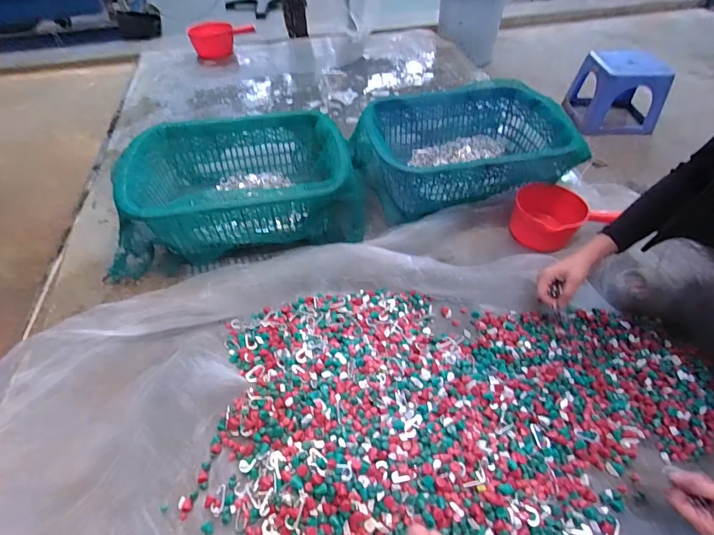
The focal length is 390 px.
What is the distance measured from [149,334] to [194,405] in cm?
18.1

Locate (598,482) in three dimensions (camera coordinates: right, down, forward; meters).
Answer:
(0.345, 0.307, 0.565)

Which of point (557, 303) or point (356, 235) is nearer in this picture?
point (557, 303)

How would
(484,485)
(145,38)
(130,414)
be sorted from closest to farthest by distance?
(484,485)
(130,414)
(145,38)

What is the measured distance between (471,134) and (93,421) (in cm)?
108.7

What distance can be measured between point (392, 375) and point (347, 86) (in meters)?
1.18

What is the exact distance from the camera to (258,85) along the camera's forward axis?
1.54 m

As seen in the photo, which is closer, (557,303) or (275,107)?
(557,303)

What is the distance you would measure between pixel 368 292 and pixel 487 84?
69.8 cm

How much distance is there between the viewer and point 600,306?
2.448 feet

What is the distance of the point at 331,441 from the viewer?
22.61 inches

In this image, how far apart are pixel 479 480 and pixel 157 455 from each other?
0.46 m

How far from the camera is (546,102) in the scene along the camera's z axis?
98.9 cm

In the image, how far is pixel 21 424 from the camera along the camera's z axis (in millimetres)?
605

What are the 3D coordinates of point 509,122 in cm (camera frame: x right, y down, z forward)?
(41.8, -39.8, 108.4)

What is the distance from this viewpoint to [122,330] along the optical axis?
70.3 cm

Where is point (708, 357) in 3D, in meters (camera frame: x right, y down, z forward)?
(0.606, 0.155, 0.680)

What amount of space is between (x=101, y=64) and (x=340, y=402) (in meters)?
2.27

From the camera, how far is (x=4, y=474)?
56.9cm

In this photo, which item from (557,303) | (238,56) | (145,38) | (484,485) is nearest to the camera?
(484,485)

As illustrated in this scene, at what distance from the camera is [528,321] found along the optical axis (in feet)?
2.41

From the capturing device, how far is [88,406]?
24.44 inches

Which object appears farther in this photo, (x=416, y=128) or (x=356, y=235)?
(x=416, y=128)
